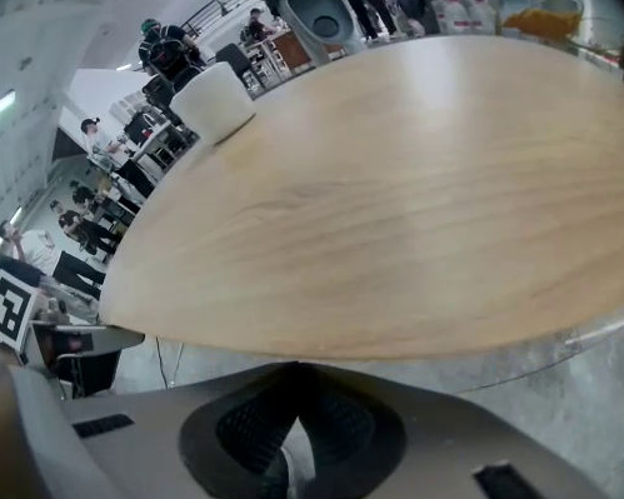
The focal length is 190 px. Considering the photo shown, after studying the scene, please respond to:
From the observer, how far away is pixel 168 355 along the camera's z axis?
0.667 metres

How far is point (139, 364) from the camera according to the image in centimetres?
72.4

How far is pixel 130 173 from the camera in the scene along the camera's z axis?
1.941 m

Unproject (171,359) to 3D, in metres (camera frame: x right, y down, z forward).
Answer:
(-0.644, 0.505, 0.646)

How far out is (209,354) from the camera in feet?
1.960

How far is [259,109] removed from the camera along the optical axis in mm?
260

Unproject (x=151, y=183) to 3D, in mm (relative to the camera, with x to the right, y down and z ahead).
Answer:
(-2696, -1190, 2492)

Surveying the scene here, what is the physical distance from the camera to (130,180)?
1.989m

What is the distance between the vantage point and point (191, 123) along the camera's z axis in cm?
21.3

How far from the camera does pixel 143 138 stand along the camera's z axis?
2.173 meters

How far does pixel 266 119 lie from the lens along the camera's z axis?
199 mm
